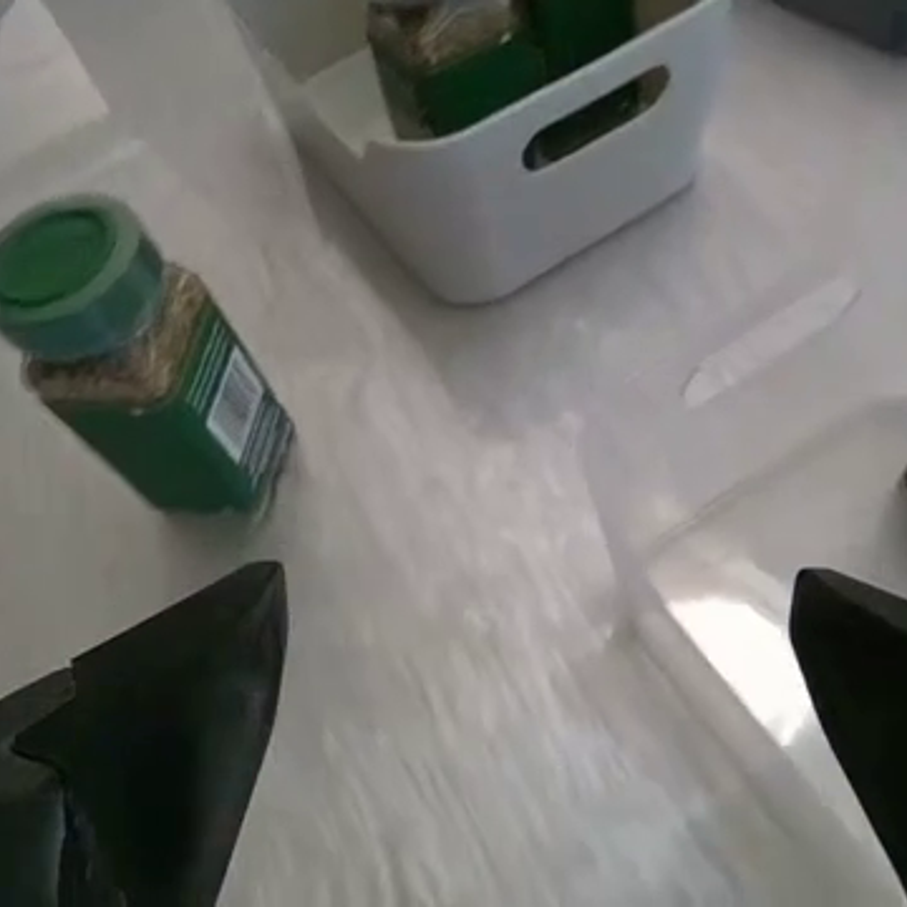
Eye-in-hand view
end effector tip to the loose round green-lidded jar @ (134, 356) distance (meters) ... 0.14
